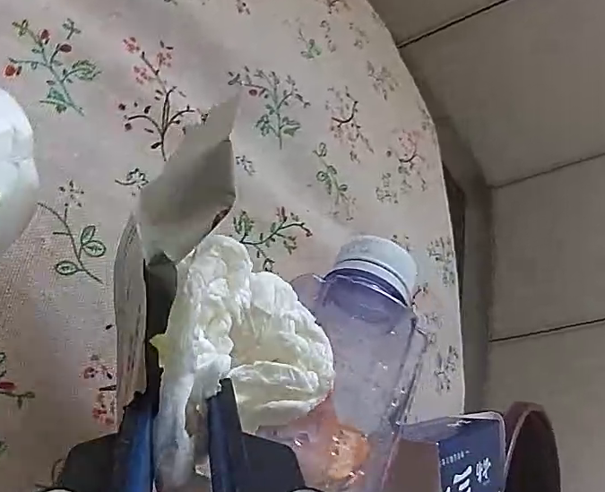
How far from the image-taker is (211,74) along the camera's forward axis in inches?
9.97

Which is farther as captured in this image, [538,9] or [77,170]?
[538,9]

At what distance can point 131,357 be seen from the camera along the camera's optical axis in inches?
4.61

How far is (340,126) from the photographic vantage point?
338mm

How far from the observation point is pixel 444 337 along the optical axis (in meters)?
0.39

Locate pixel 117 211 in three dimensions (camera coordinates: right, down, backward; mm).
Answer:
(-66, -13, -192)

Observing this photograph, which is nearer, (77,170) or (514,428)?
(77,170)

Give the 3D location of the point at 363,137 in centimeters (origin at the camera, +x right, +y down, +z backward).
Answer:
(4.2, -7.1, -36.3)

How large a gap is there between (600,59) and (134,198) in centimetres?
99.6

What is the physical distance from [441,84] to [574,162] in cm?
35.0

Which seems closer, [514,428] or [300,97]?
[300,97]

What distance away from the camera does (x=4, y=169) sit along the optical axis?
12.6 centimetres

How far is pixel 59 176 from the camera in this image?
0.574ft

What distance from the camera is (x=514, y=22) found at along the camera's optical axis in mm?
888

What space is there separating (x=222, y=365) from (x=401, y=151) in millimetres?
317

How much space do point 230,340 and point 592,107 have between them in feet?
3.56

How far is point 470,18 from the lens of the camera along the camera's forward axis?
2.976 feet

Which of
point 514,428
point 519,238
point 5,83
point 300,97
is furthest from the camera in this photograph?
point 519,238

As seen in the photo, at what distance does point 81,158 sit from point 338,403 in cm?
12.1

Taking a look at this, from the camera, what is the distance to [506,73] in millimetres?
976

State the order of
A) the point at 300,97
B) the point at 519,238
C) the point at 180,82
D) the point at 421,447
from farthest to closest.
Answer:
the point at 519,238
the point at 300,97
the point at 421,447
the point at 180,82

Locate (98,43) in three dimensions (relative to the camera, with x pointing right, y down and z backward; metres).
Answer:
(-0.079, -0.083, -0.202)

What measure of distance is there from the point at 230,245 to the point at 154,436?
0.161 feet
